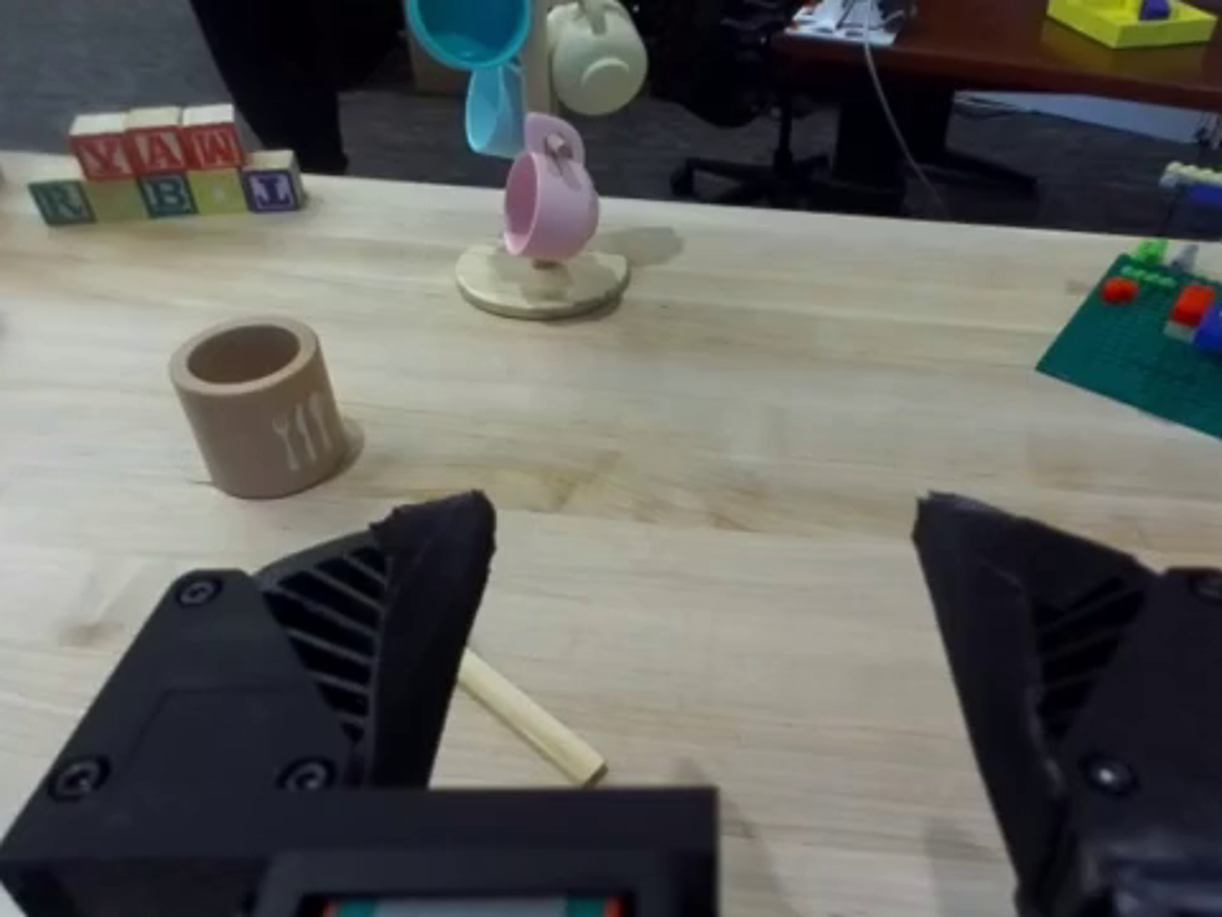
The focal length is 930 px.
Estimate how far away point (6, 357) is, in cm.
47.9
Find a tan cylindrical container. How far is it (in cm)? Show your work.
Position in the image: (245, 370)
Edges: (231, 321), (289, 493)
Apparent span = sqrt((289 - 231)^2 + (493 - 321)^2) = 182 px
True span: about 7.9 cm
Distance from the camera = focal length * true span / apparent span = 930 * 7.9 / 182 = 40.4 cm
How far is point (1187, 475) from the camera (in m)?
0.443
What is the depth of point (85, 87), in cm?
307.2
